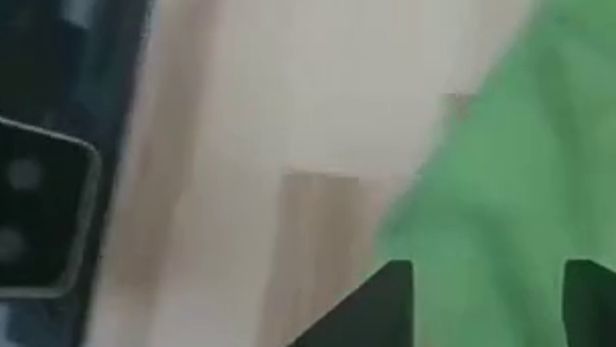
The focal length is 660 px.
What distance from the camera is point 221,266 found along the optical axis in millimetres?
193

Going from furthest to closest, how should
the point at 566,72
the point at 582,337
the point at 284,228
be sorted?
the point at 284,228 > the point at 566,72 > the point at 582,337

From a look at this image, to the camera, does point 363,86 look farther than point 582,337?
Yes

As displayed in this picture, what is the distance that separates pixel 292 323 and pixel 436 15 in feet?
0.305

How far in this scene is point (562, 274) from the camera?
15.5 cm

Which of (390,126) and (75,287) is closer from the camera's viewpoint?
(390,126)

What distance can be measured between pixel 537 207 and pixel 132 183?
0.120m

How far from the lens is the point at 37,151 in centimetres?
18.4

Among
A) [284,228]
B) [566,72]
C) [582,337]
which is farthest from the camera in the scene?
[284,228]

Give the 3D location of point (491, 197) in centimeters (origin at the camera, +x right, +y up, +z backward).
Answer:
(4.7, -0.6, -16.4)

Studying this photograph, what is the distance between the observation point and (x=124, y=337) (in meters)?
0.202

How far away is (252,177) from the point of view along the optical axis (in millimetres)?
193

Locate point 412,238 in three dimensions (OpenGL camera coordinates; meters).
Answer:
(0.028, -0.017, -0.171)

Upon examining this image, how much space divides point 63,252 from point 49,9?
68mm

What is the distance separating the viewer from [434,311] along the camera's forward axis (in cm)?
16.6

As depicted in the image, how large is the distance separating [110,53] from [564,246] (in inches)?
5.89

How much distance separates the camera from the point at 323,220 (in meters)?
0.182

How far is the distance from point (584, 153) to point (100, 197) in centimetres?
14.0

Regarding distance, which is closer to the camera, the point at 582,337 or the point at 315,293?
the point at 582,337

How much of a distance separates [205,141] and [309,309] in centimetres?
5.9

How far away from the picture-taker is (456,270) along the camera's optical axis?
165 millimetres

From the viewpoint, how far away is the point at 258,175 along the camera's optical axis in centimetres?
19.2

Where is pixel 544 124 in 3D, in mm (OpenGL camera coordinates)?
(61, 13, -161)
